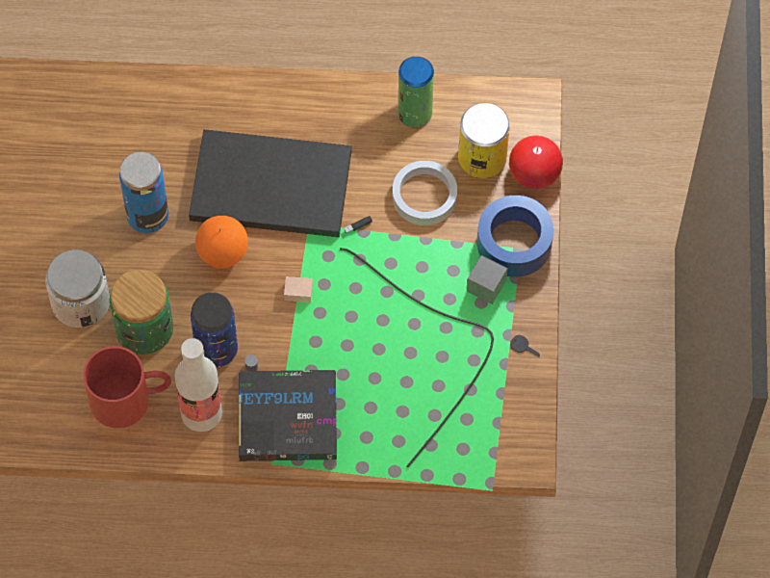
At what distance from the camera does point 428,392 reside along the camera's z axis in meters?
3.999

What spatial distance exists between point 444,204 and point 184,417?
51.4 cm

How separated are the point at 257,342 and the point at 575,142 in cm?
103.8

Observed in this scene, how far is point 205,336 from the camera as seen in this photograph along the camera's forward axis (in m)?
3.913

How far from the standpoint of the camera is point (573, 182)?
15.833ft

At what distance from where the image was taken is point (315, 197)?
411.1cm

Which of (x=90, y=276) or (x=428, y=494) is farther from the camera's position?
(x=428, y=494)

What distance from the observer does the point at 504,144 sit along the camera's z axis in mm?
4078

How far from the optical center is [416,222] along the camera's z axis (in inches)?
161.75

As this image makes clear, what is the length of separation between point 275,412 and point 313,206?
340 millimetres

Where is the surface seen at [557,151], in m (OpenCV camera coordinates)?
(0.259, -0.206, 4.099)

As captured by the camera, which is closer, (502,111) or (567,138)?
(502,111)

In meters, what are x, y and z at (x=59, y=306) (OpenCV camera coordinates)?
(-0.475, 0.026, 3.985)

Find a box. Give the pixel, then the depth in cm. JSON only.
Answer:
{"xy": [287, 415], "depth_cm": 395.6}

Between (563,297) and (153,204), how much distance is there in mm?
969

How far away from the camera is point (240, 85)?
4216 millimetres

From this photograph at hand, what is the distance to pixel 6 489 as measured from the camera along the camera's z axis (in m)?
4.576

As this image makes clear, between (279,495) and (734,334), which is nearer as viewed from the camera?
(734,334)
